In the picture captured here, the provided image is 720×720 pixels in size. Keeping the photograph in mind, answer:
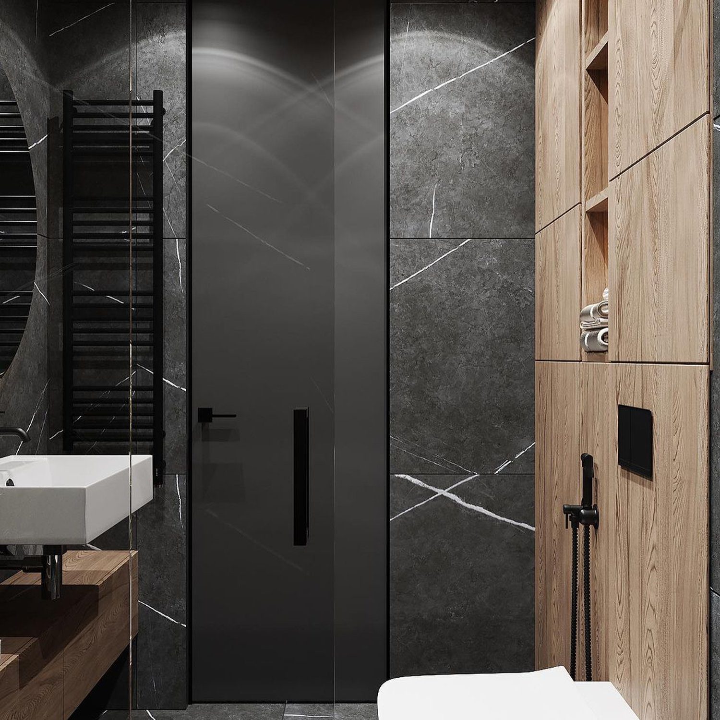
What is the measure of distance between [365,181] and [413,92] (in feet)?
1.16

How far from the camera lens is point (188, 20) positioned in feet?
5.61

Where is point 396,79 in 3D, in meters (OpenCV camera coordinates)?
(0.13, -0.99, 2.28)

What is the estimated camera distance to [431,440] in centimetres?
230

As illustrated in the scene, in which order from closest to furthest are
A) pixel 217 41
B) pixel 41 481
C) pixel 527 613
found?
pixel 41 481 → pixel 217 41 → pixel 527 613

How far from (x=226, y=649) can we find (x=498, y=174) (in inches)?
69.2

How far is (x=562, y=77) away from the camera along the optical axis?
1980mm

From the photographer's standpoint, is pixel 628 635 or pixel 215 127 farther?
pixel 215 127

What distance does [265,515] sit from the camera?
1789 millimetres

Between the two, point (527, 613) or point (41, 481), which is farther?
point (527, 613)

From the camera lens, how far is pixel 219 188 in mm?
1753

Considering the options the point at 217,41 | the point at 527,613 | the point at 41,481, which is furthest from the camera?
the point at 527,613

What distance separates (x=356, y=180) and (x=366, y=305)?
0.44 m

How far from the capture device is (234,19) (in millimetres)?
1730

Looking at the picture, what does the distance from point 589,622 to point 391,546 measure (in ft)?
2.51

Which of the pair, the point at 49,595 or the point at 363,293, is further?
the point at 363,293

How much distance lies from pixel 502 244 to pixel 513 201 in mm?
157

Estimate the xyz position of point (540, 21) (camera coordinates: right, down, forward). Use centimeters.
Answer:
(62, -117, 223)

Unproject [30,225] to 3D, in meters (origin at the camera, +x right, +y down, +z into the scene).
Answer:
(-0.66, -0.27, 1.29)

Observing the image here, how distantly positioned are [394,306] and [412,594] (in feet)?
3.34

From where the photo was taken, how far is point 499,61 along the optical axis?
7.50ft

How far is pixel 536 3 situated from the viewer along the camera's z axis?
2.29 m

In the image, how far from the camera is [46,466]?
1.32 m
